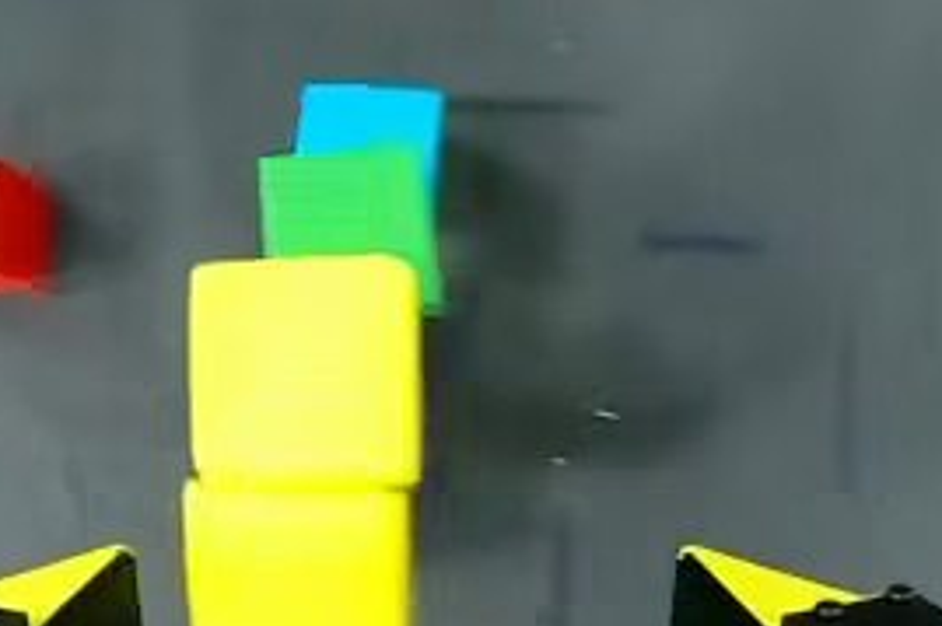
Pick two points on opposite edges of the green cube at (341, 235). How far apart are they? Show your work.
Physical span ≈ 2.9 cm
Opposite edges: (263, 241), (431, 229)
Span in the image = sqrt((431 - 263)^2 + (241 - 229)^2) = 168 px
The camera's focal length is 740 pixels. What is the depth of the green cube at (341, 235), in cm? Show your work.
Distance from the camera = focal length * physical span / span in the image = 740 * 2.9 / 168 = 12.8 cm
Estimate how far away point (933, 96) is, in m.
0.19
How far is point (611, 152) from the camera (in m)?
0.19
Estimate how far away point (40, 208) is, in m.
0.18
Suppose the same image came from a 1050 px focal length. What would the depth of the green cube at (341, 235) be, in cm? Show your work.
Distance from the camera = focal length * physical span / span in the image = 1050 * 2.9 / 168 = 18.1 cm
